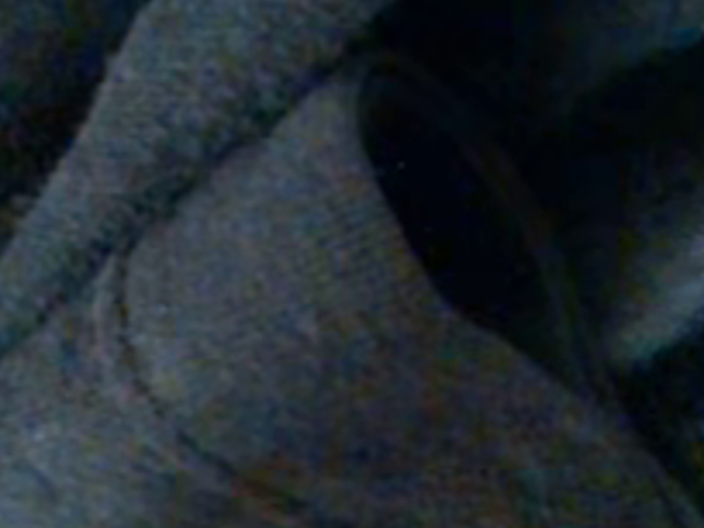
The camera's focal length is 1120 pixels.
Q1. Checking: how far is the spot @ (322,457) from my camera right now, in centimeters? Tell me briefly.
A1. Estimated at 8.0 cm.

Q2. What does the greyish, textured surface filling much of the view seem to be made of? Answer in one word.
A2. Fabric

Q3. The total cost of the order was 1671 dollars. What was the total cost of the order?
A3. The order cost 1671 dollars in total.

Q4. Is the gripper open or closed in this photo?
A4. No gripper can be made out here, so its state can't be told.

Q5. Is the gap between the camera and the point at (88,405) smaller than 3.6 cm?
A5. no

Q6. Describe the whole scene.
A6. This is a dim, grainy close-up of greyish, textured material with folds and a curved seam-like line at the lower left. A dark, rounded opening sits right of the centre, and a paler patch shows at the right edge. Much of the upper right is in deep shadow.

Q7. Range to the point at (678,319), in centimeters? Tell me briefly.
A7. 8.2 cm from the camera.

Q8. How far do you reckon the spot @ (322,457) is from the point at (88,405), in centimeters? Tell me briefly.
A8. ~1.8 cm

